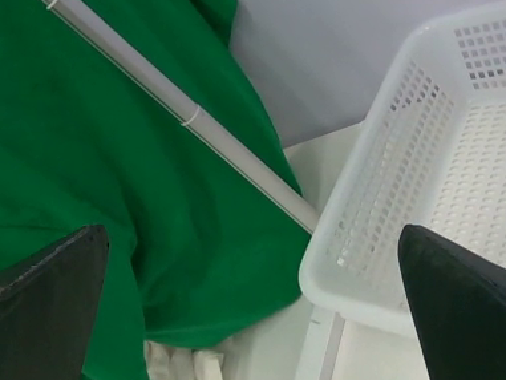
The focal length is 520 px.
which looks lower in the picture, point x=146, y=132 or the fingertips The fingertips
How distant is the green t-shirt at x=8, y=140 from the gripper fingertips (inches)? Roughly 12.1 inches
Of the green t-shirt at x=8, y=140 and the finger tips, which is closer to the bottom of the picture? The finger tips
